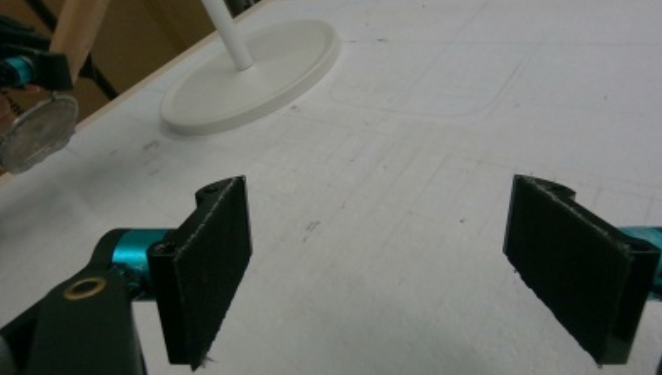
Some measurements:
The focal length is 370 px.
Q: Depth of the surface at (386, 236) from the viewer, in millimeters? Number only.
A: 192
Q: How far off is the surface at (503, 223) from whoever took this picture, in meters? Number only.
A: 0.174
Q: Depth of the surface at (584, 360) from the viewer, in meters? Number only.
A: 0.126
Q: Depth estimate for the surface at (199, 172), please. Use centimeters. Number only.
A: 30.3
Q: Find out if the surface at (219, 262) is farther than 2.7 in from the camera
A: yes
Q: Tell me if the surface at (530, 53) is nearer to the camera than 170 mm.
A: no
